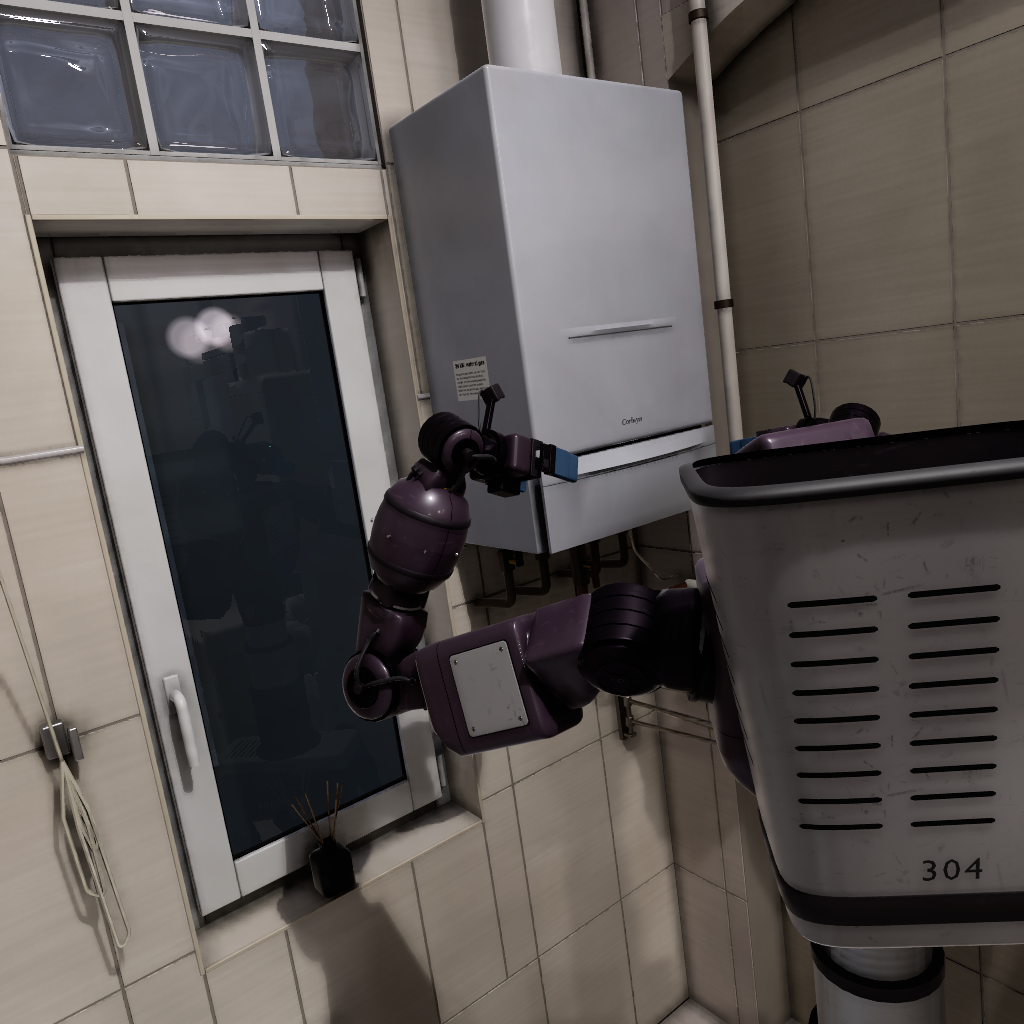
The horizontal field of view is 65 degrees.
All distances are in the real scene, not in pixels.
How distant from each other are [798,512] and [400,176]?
1115 mm

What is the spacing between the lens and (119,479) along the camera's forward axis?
50.50 inches

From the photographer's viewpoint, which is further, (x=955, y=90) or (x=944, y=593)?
(x=955, y=90)

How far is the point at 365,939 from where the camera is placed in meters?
1.495

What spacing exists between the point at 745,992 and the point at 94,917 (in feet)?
4.814

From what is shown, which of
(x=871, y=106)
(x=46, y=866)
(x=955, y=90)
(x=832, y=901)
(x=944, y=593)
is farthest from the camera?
(x=871, y=106)

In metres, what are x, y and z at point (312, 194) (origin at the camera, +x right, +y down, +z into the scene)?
(-0.334, -0.532, 1.354)

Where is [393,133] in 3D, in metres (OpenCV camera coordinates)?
(-0.208, -0.663, 1.416)

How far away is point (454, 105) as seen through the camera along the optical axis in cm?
126.7

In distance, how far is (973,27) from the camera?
4.033ft

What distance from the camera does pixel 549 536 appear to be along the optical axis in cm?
131.8

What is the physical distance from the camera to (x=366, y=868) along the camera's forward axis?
153.3 cm

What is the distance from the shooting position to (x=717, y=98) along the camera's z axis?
5.240ft

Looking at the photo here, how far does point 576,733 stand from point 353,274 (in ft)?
3.509

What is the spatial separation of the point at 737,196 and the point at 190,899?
5.454 feet

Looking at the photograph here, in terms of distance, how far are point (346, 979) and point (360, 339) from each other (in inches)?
46.46

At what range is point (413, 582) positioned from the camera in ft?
3.474

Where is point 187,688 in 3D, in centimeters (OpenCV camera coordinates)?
(-54.8, 29.8, 136.5)

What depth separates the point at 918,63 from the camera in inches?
51.16

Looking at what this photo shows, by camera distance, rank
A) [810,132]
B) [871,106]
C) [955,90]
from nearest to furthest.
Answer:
[955,90] → [871,106] → [810,132]

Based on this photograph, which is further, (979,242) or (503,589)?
(503,589)

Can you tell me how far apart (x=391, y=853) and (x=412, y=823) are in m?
0.103
